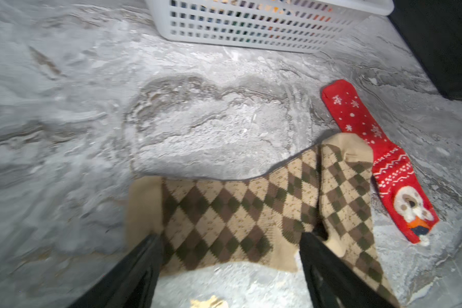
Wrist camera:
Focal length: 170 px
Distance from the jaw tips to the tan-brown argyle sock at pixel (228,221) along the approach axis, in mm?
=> 63 millimeters.
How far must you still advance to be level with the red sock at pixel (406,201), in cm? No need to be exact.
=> 12 centimeters.
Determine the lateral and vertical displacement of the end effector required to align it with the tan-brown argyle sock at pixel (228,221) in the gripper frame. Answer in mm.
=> Left: 5 millimeters and down: 56 millimeters.
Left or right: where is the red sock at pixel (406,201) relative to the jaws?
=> Right.
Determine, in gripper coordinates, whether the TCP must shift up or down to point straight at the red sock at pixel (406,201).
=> Down.
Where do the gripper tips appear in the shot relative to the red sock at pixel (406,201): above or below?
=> Below.
